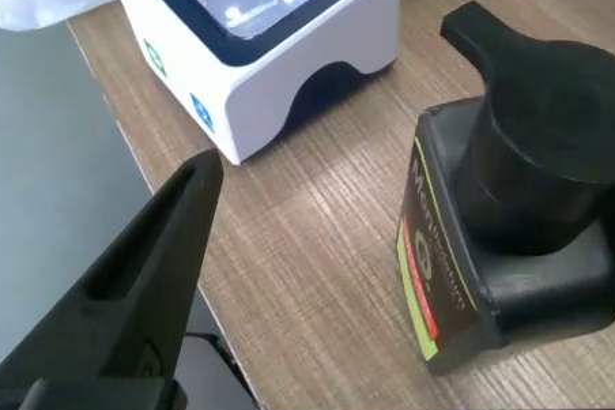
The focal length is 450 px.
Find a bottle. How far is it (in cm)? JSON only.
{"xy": [528, 151], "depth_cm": 7.4}
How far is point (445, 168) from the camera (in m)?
0.108
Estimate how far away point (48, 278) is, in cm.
92.6
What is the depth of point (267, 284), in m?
0.197
